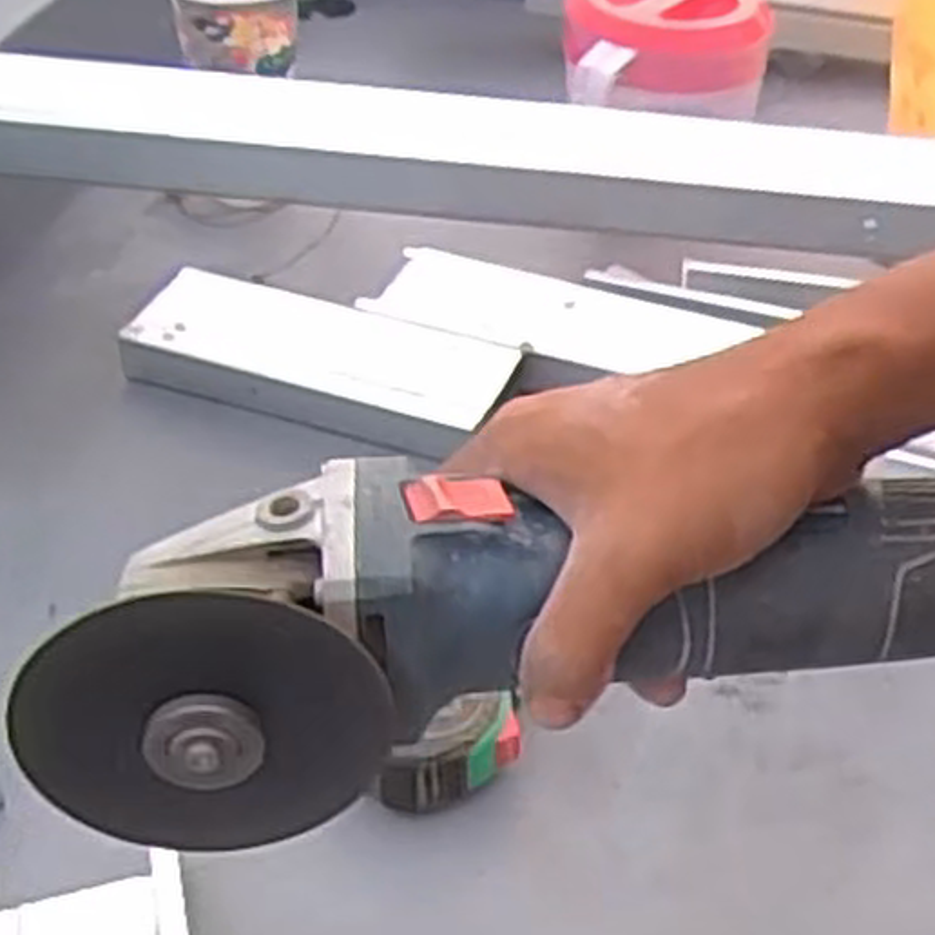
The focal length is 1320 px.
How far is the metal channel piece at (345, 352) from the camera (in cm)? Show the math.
Opposite edges: (133, 316), (491, 408)
Actual size: about 21.4 cm
Size in the image = sqrt((491 - 133)^2 + (408 - 316)^2) = 370 px
Distance from the camera = focal length * actual size / size in the image = 1320 * 21.4 / 370 = 76.3 cm
